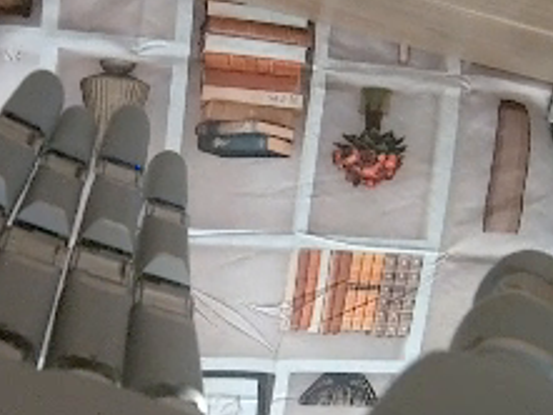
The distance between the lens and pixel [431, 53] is 776 millimetres.
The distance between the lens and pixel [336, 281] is 764 millimetres.
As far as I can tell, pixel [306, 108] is 716 millimetres from the camera.
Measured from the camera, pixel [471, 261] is 830 millimetres away.
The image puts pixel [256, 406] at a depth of 750 millimetres.
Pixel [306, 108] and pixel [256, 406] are 367 millimetres apart.
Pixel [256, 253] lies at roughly 718 millimetres from the camera.
